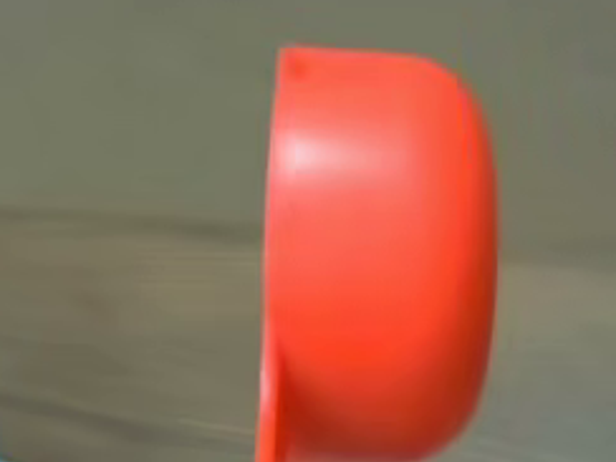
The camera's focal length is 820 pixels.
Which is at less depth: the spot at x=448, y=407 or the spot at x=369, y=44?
The spot at x=448, y=407

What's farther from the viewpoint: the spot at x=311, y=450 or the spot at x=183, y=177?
The spot at x=183, y=177

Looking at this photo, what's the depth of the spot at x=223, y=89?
476 millimetres

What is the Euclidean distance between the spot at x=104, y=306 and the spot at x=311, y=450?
446 millimetres

